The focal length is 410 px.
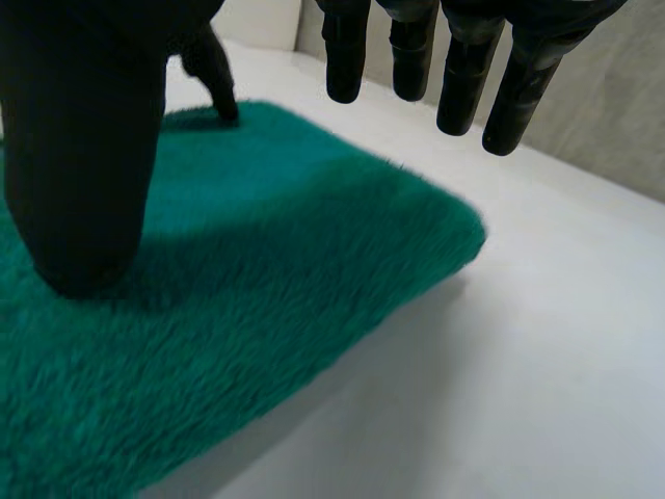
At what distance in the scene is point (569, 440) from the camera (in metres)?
0.16

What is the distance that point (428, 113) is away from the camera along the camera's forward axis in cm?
63.7

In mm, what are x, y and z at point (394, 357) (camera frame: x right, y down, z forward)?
(28, 48, 178)

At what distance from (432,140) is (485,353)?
0.35m

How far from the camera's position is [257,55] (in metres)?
0.72

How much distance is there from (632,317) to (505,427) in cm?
15.4

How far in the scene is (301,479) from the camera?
0.12 metres

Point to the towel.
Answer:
(250, 301)

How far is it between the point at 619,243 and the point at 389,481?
0.33 m

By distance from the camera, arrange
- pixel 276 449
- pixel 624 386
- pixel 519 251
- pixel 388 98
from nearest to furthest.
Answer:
1. pixel 276 449
2. pixel 624 386
3. pixel 519 251
4. pixel 388 98

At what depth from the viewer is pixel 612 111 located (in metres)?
0.53

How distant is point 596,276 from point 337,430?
24.4 centimetres

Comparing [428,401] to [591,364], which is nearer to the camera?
[428,401]

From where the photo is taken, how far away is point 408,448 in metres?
0.14

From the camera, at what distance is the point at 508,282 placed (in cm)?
25.4

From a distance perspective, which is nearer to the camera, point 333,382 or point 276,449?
point 276,449

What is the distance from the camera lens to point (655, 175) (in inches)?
20.26

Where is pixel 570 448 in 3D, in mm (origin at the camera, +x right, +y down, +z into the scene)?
(94, 79, 158)
